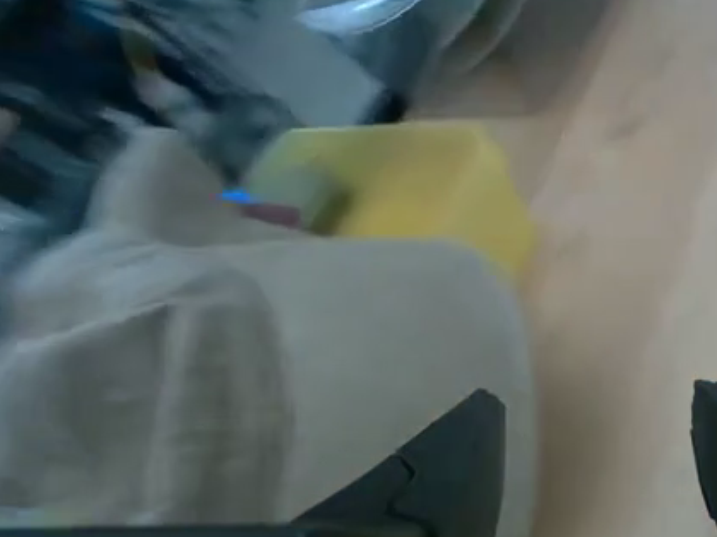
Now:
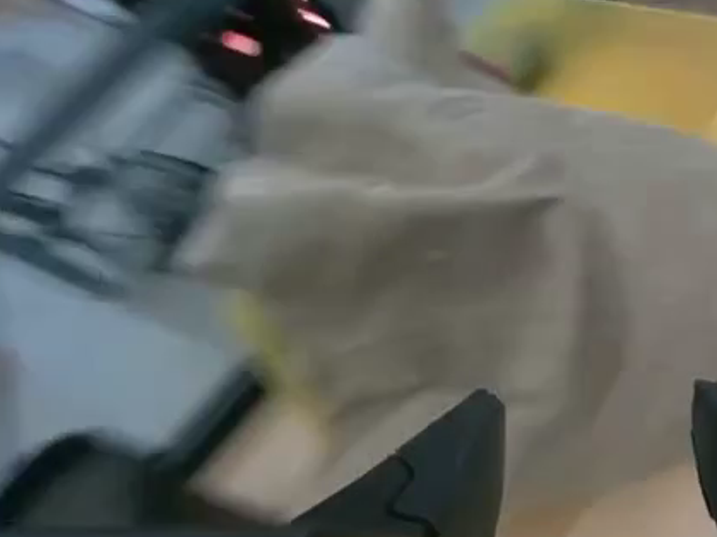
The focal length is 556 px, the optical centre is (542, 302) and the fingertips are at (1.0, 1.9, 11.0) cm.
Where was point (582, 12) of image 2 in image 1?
[363, 143]
